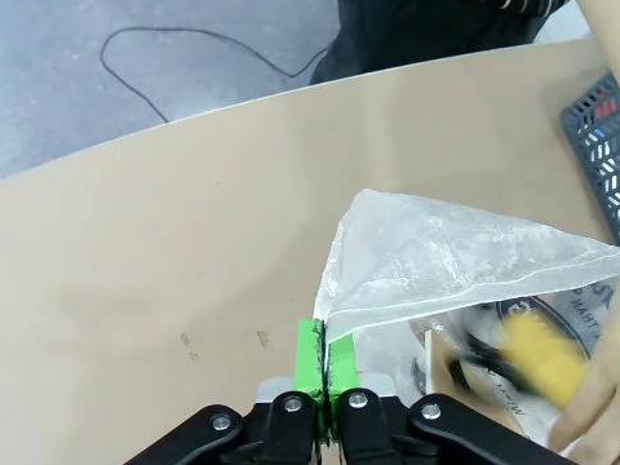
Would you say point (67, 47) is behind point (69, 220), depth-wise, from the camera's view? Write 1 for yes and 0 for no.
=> 1
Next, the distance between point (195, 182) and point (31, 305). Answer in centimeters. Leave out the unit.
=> 16.6
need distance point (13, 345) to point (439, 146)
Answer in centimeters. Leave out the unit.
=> 40.4
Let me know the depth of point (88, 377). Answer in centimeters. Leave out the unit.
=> 31.7
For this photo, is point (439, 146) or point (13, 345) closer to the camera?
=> point (13, 345)
